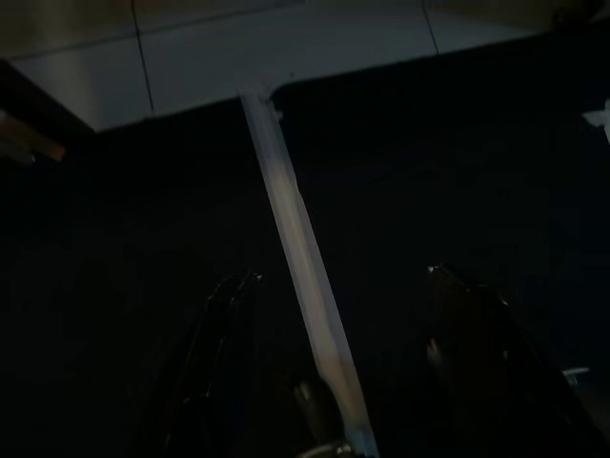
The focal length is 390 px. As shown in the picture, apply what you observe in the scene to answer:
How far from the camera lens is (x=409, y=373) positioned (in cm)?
68.8

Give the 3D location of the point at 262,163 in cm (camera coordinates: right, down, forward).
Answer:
(-8.9, -11.1, 71.5)

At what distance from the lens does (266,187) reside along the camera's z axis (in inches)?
27.95

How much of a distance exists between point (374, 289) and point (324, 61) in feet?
1.464

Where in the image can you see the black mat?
(457, 173)

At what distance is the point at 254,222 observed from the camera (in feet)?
2.301

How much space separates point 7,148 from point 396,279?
28.59 inches

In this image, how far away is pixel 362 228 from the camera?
0.711 m

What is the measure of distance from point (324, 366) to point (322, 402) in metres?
0.058

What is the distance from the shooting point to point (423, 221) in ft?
2.357

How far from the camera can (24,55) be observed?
73.8cm

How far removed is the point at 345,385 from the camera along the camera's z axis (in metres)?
0.678

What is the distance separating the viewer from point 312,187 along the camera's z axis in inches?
28.10

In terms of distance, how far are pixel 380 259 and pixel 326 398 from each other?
0.262 m

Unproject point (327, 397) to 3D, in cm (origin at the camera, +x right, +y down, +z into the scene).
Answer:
(2.8, 30.1, 66.4)
